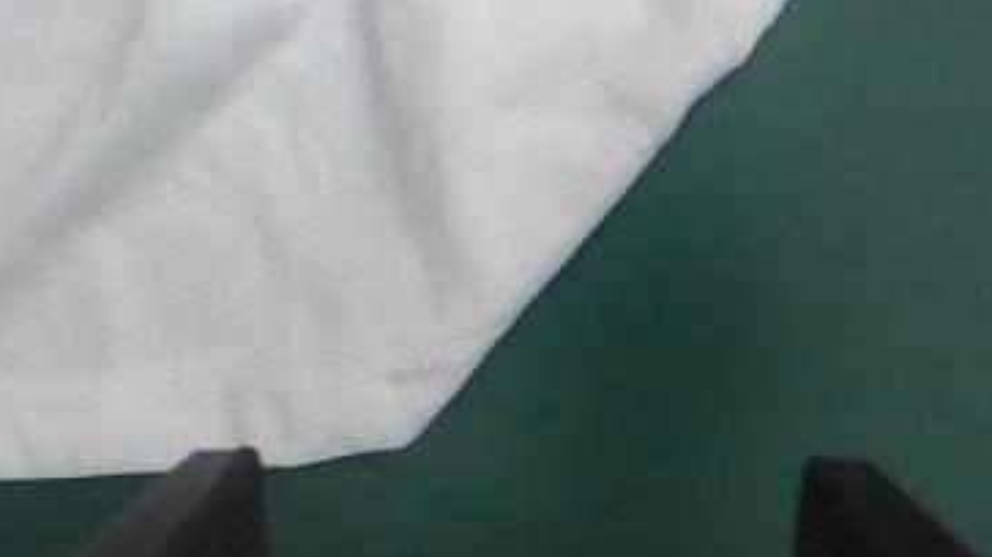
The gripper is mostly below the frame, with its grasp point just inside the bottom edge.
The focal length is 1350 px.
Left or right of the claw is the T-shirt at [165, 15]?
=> left
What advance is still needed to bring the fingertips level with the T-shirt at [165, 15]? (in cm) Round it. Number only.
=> 18
